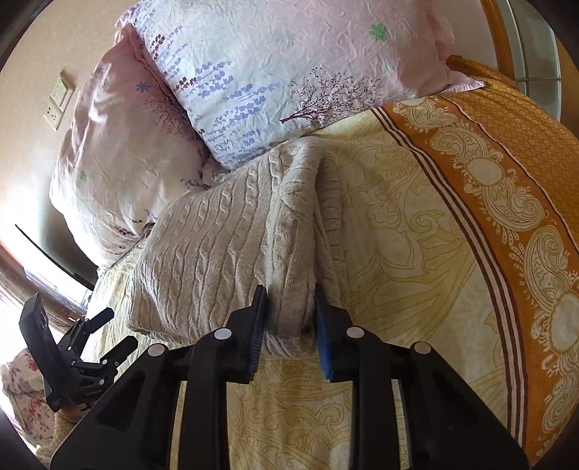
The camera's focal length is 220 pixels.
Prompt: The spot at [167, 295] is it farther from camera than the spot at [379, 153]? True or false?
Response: False

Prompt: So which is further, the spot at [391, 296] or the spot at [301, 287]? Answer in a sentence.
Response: Of the spot at [391, 296] and the spot at [301, 287], the more remote from the camera is the spot at [391, 296].

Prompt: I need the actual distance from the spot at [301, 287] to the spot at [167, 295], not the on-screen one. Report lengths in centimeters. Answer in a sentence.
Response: The spot at [301, 287] and the spot at [167, 295] are 12.8cm apart.

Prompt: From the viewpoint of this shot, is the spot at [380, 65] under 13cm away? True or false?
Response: False

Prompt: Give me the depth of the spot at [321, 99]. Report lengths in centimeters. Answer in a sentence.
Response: In this image, the depth of the spot at [321, 99] is roughly 23.6cm.

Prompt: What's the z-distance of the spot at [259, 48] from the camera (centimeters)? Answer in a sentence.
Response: The distance from the camera to the spot at [259, 48] is 18.4cm.

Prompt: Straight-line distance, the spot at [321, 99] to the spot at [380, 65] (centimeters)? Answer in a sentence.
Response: The segment joining the spot at [321, 99] and the spot at [380, 65] has a length of 8.7cm.

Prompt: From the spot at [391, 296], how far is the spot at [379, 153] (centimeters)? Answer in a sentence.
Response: A straight line from the spot at [391, 296] to the spot at [379, 153] would be 14.4cm long.

